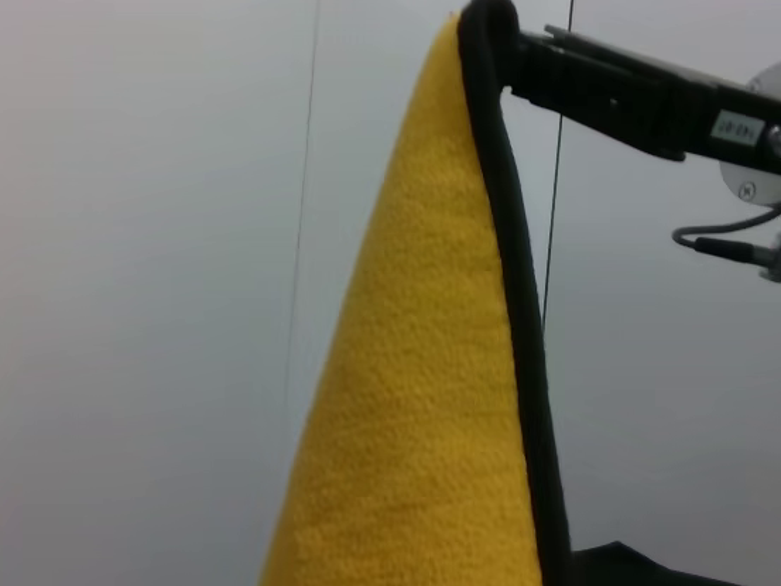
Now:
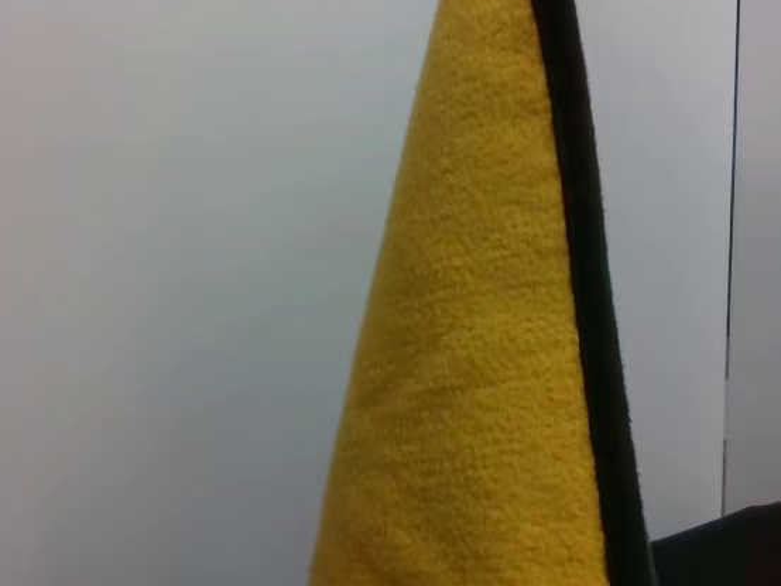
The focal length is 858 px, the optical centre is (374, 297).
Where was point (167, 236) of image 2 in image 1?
out of view
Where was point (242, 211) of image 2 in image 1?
[75, 282]
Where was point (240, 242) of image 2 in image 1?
[71, 315]
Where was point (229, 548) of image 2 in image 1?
out of view
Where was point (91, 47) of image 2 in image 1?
out of view
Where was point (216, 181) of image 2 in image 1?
[49, 250]
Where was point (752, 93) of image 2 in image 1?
[570, 177]
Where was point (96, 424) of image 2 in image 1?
out of view
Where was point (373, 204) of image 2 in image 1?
[215, 276]
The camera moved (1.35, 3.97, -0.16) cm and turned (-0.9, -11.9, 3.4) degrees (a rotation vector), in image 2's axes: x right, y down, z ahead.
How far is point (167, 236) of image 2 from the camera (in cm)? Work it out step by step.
Same point in image 1: out of view, so can't triangulate
Depth by eye ≈ 45.1 cm
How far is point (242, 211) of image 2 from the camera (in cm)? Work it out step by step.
Same point in image 1: (75, 282)
Lens distortion: small
Without the rotation = (75, 282) rotated by (0.9, 11.9, -3.4) degrees = (263, 281)
Disparity in y = 281 - 211 = 70 px
Pixels from centre = 281 - 297 = -16 px
Depth = (focal length · move down - pixels from centre · move ahead) / disparity = (858 · 3.97 - (-16) · (-0.16)) / 70 = (3406.26 - 2.56) / 70 = 3403.7 / 70 = 48.6 cm
